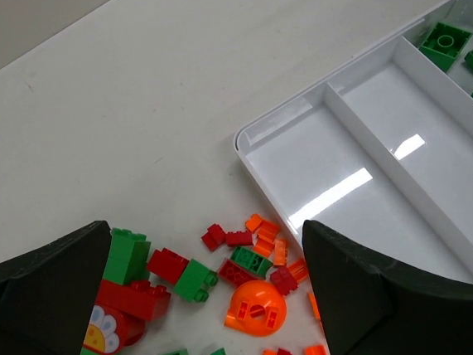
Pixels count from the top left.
To nest the small green square brick seen at <257, 264> onto the green lego seen at <446, 40>, which horizontal direction must the small green square brick seen at <257, 264> move as the camera sees it: left or right?
right
Sweeping upward from the bottom border of the picture, would the green lego seen at <446, 40> be reached after the small green square brick seen at <257, 264>?
yes
If you spun the picture half a turn, which of the small green square brick seen at <257, 264> or the green lego seen at <446, 40> would sit higher in the frame?
the small green square brick
